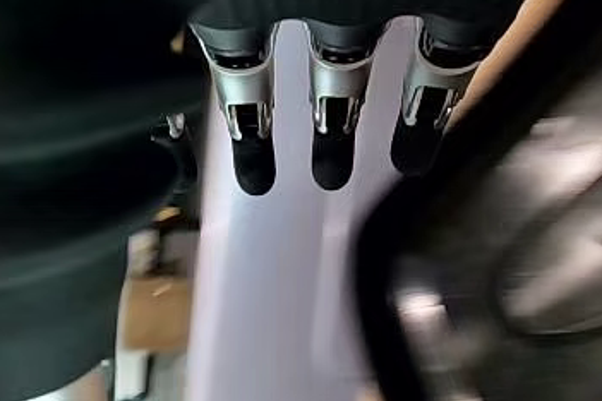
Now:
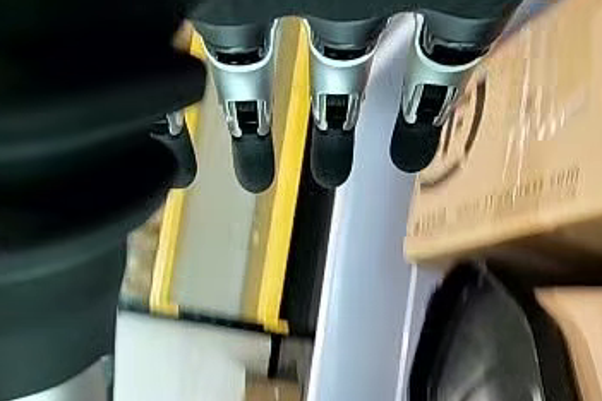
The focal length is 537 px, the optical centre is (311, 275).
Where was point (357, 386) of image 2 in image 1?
[296, 180]
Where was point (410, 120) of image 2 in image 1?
on the gripper
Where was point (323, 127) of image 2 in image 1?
on the gripper
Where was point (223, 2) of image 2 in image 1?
on the gripper
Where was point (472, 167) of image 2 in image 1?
out of view
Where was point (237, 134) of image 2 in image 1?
on the gripper
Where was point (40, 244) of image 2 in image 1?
on the gripper
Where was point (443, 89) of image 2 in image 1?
on the gripper
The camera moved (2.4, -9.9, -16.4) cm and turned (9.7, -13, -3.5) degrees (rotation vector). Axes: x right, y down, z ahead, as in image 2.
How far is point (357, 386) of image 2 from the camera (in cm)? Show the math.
Same point in image 1: (296, 180)
Lens distortion: small
With the camera's turn undone = (296, 180) rotated by (-9.7, 13, 3.5) degrees = (422, 274)
Parallax in y = 274 - 386 = -112 px
Pixels from centre = 274 - 275 = -1 px
Depth = (focal length * move down - pixels from centre * move ahead) / parallax = (537 * (-9.9) - (-1) * (-16.4)) / (-112) = (-5316.3 - 16.4) / (-112) = -5332.7 / (-112) = 47.6 cm
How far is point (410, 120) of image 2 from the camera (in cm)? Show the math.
Same point in image 1: it moves with the camera, so can't triangulate
Estimated depth ≈ 14.5 cm
